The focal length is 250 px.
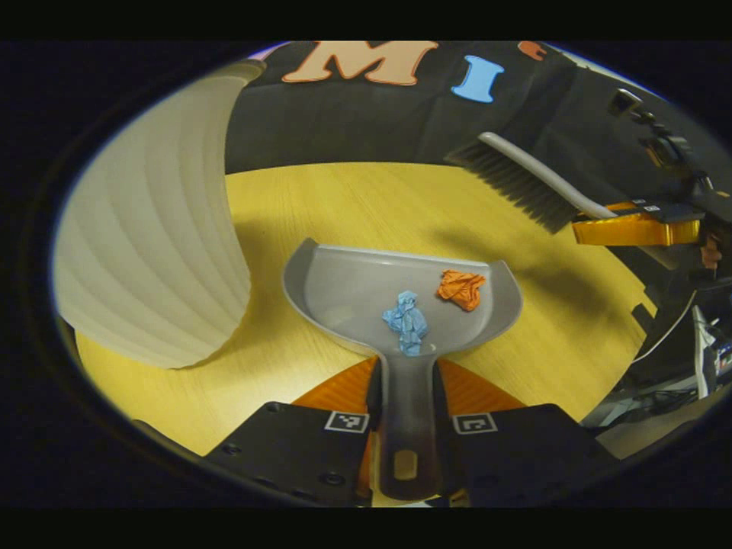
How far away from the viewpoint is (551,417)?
50 mm

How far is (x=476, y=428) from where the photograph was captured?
0.188 feet

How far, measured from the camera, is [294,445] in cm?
5.4

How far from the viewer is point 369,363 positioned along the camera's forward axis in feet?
0.409

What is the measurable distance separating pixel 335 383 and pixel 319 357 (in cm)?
7.8

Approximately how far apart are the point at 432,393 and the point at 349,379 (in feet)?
0.133

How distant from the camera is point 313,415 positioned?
0.239 ft

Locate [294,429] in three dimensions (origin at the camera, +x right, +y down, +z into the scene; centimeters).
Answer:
(-2.7, 5.8, 6.3)

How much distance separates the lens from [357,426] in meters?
0.066

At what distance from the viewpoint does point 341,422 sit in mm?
69

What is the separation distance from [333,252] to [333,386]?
16.3cm

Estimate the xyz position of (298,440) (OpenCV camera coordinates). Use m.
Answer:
(-0.025, 0.058, 0.057)

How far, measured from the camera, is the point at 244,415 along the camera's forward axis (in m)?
0.136

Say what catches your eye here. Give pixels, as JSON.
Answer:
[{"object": "blue paper wad", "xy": [406, 321]}, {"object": "grey dustpan", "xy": [351, 293]}, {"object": "yellow desktop", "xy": [351, 198]}, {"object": "broom", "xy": [527, 183]}, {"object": "white ribbed garbage bin", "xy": [146, 259]}, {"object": "orange paper wad", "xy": [461, 287]}]
